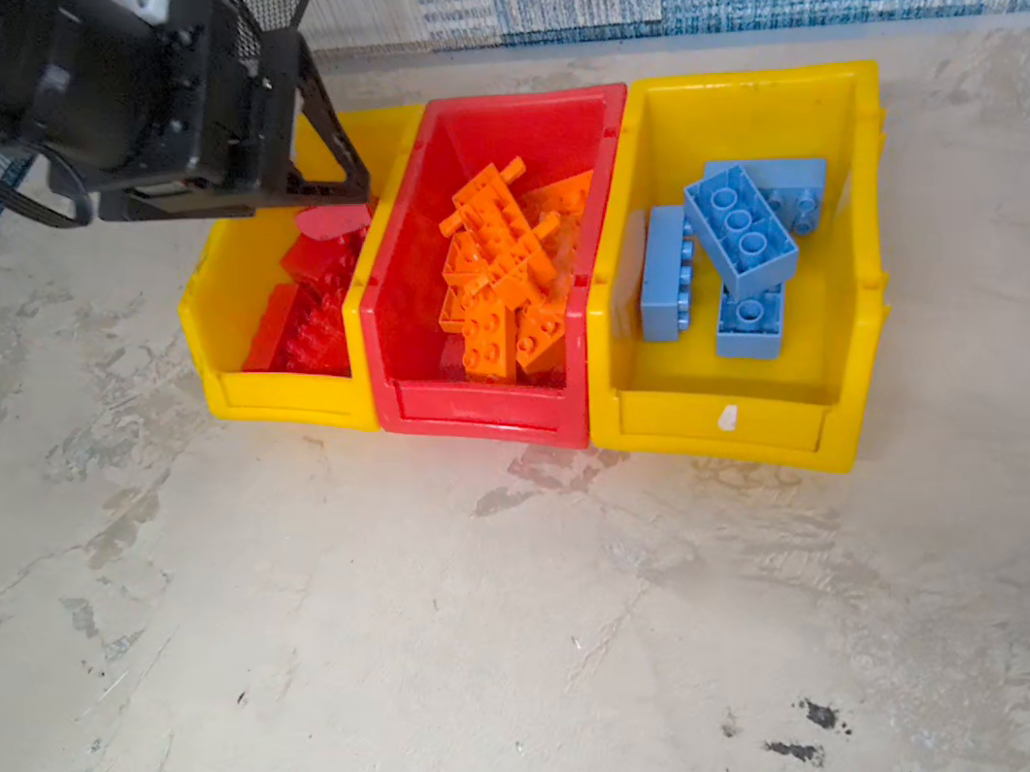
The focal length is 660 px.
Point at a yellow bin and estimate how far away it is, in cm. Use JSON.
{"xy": [673, 397], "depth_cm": 30.8}
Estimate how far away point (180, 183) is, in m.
0.257
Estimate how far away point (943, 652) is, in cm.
28.0
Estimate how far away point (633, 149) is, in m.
0.330
